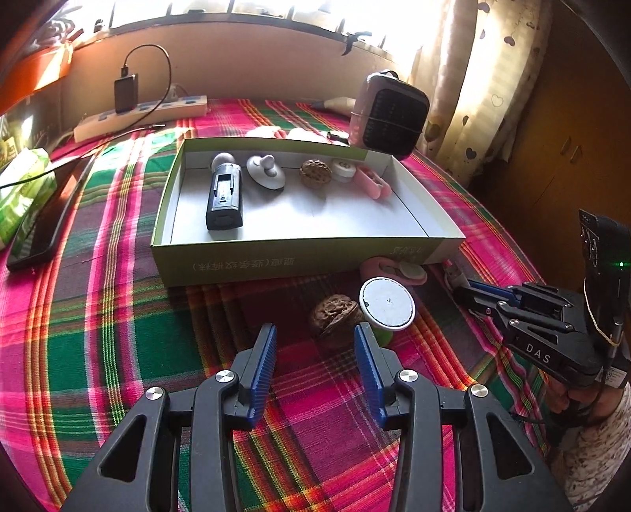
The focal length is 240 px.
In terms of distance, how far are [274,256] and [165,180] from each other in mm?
154

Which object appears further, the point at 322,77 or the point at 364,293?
the point at 322,77

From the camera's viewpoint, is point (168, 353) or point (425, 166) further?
point (425, 166)

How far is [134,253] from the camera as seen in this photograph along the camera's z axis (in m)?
0.136

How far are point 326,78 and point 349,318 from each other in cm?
62.3

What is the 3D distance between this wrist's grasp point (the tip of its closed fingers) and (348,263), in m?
0.054

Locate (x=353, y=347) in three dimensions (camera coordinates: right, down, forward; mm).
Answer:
(23, 48, 139)

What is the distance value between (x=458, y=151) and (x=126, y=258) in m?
1.035

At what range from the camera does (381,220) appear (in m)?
0.229

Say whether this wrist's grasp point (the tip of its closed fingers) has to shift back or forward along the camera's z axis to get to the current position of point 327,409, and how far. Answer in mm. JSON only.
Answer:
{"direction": "back", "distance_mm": 20}

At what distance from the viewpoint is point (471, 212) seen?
0.331 meters

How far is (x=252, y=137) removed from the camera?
0.206 meters

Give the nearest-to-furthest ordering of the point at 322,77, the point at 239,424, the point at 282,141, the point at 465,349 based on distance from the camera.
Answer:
the point at 239,424, the point at 465,349, the point at 282,141, the point at 322,77

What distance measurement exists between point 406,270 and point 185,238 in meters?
0.156

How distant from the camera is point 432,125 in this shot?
0.447 meters

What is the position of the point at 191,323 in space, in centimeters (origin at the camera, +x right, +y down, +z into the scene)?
(-6.9, 3.1, 12.1)

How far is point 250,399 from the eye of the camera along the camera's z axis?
2.75 inches

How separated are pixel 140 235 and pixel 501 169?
115.2 centimetres

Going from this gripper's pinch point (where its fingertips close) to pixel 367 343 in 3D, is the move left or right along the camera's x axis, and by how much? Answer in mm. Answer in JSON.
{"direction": "right", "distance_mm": 22}

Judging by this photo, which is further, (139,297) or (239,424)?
(139,297)

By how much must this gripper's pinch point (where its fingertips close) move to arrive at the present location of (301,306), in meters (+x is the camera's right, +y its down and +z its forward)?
(-0.008, -0.011, 0.018)

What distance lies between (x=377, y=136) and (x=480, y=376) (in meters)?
0.326

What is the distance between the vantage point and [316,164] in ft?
0.698

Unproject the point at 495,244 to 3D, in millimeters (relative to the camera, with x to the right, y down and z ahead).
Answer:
(269, -34, 290)

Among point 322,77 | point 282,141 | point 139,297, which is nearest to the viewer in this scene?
point 139,297

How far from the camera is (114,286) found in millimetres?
117

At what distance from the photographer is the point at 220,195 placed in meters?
0.162
